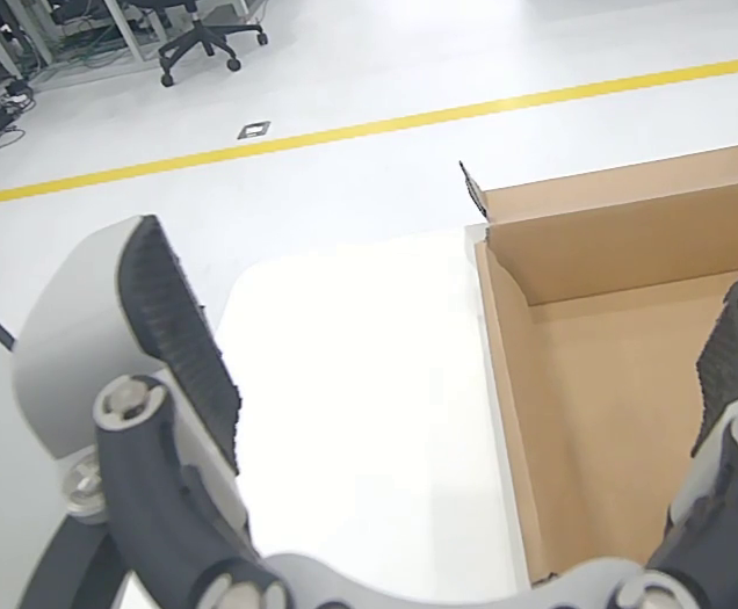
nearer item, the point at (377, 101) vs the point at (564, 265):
The point at (564, 265).
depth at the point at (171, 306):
11.0cm.
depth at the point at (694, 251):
36.1cm.
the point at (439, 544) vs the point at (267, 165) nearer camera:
The point at (439, 544).
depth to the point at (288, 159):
216.7cm.
